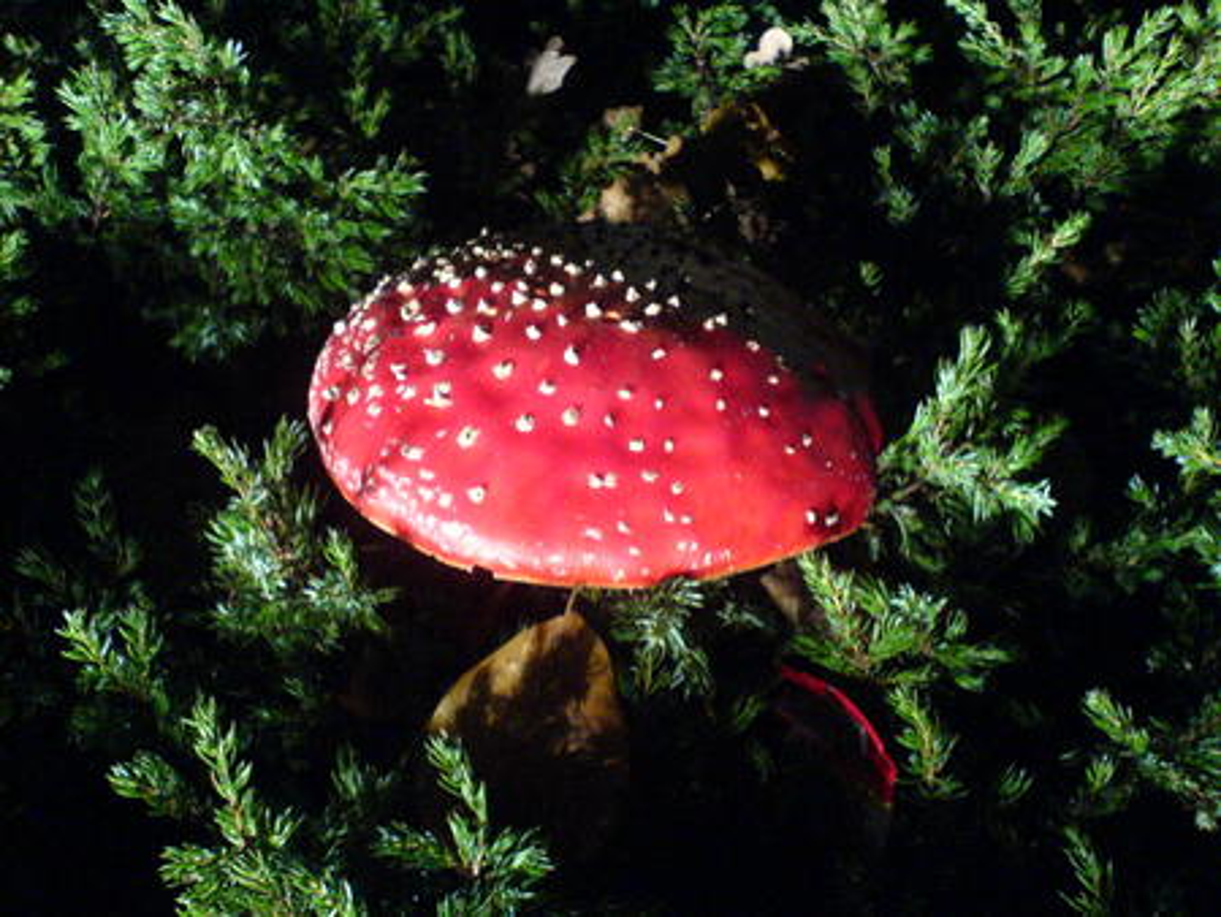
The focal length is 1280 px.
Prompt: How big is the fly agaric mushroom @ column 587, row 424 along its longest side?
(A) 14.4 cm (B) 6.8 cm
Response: (A) 14.4 cm

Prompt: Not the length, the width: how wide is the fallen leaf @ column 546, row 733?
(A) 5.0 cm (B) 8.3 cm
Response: (A) 5.0 cm

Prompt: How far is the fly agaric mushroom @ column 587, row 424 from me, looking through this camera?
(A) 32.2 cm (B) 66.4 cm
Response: (A) 32.2 cm

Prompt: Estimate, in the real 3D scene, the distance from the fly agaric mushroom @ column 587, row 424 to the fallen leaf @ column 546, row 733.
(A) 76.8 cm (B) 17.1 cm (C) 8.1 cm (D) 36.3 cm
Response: (C) 8.1 cm

